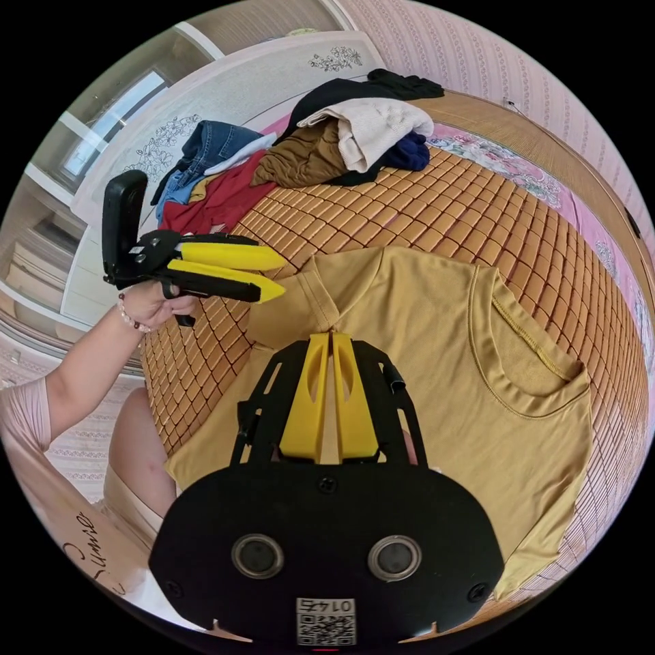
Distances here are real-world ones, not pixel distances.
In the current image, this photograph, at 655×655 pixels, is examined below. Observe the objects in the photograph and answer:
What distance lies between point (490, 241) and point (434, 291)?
0.106 meters

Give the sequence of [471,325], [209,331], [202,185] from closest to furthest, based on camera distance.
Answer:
[471,325] < [209,331] < [202,185]

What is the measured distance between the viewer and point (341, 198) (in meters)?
0.237

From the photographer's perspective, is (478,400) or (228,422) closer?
(478,400)

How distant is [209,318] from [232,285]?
16.5 cm

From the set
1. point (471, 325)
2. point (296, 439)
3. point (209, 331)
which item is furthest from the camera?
point (209, 331)

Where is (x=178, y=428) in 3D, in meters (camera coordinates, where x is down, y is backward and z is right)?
(0.152, -0.228, -0.240)

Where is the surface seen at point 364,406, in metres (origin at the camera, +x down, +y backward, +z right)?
(0.029, -0.071, 0.014)

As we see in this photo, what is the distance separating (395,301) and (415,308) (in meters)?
0.021

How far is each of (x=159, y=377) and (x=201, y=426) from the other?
0.165 m

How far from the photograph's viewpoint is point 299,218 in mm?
247

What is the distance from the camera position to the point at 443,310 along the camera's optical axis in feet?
0.526

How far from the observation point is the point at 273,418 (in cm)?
6.7

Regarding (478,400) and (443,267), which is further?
(443,267)

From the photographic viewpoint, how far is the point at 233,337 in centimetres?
22.8

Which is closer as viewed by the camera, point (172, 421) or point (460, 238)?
point (460, 238)

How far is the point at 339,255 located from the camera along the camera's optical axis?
209 mm

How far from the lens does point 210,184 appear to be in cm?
34.7

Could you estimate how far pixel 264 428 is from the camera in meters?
0.063

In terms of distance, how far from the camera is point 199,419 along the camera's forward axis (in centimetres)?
21.7

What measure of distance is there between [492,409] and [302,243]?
0.278m

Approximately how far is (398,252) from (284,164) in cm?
29.8

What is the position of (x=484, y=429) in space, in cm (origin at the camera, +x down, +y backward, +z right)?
(8.4, -12.2, 13.7)
